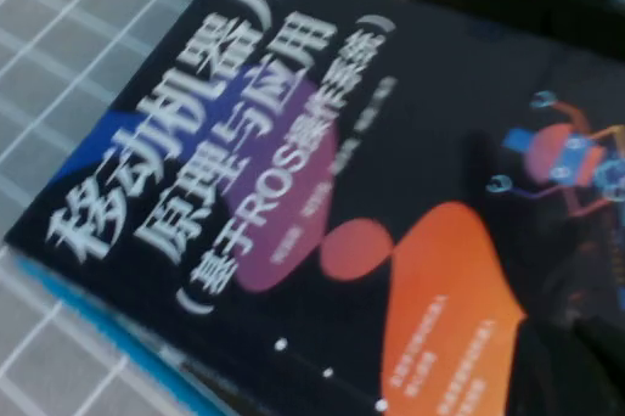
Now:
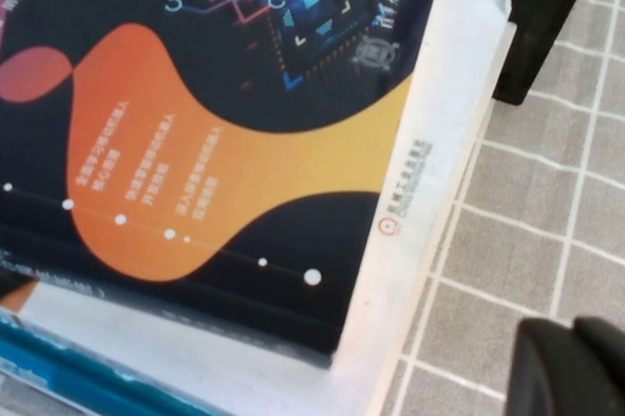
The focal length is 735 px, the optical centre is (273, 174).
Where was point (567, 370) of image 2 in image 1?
on the gripper
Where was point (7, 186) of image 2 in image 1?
[327, 372]
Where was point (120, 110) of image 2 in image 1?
[438, 305]
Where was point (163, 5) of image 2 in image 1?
[487, 184]
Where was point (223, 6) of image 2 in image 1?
[554, 192]
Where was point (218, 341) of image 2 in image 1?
out of view
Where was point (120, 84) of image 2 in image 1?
[439, 274]
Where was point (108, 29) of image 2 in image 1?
[430, 207]
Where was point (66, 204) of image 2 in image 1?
[379, 405]
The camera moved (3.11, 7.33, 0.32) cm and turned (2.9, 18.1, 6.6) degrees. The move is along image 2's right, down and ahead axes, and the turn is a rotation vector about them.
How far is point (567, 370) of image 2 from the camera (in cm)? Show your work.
Match in image 1: it moves with the camera, so can't triangulate
Depth by eye ≈ 9.6 cm
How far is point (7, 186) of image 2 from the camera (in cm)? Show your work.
Match in image 1: (327, 372)
Lens distortion: small
With the camera's turn undone = (327, 372) rotated by (-2.9, -18.1, -6.6) degrees = (117, 424)
Disparity in y = 424 - 186 = 238 px
Pixels from centre = 424 - 174 = 250 px
Depth = (focal length × move down - pixels from centre × move ahead) / disparity = (735 × 7.33 - 250 × 0.32) / 238 = (5387.55 - 80) / 238 = 5307.55 / 238 = 22.3 cm
